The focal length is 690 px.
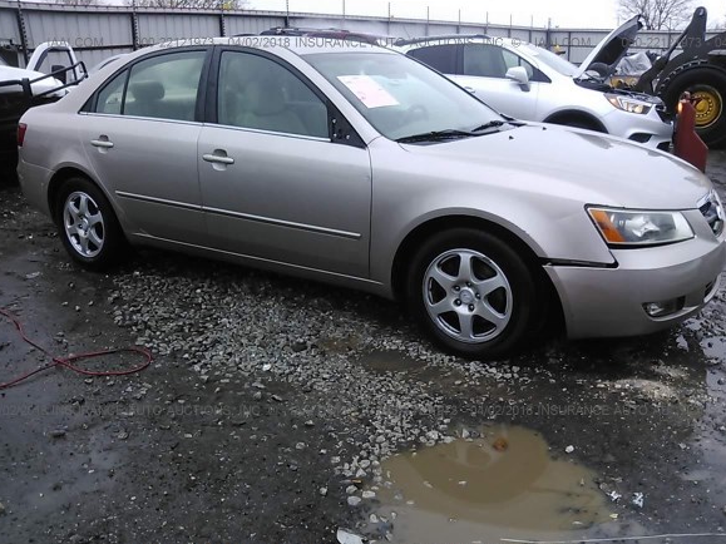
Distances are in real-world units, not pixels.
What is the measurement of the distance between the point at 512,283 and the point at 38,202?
3.68 meters

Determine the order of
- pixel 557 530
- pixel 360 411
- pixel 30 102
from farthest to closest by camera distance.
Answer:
pixel 30 102 > pixel 360 411 > pixel 557 530

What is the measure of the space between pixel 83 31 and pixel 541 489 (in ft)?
54.8

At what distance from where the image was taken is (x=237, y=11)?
769 inches

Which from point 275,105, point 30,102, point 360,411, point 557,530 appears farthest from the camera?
point 30,102

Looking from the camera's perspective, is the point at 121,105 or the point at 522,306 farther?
the point at 121,105

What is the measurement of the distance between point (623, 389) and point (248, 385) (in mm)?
1823

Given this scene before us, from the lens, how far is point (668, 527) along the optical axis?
244cm

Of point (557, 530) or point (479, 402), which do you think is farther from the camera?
point (479, 402)

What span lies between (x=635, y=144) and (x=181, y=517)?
10.7 ft

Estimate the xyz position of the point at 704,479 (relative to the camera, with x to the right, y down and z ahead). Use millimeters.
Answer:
(1319, 802, 2685)

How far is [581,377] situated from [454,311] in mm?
703

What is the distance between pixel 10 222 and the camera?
6.45 m

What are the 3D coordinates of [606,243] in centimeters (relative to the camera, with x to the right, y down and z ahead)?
(111, -13, 316)

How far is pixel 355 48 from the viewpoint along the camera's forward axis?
14.8 ft

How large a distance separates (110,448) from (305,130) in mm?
1958

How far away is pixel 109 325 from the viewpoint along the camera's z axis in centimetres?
420

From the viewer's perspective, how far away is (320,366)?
3.63m

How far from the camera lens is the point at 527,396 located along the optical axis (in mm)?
3294

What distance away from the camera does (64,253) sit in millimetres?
5499

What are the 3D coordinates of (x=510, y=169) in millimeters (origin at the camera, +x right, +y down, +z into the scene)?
(731, -505, 3413)

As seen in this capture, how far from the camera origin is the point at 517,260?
130 inches

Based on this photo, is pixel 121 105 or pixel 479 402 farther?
pixel 121 105
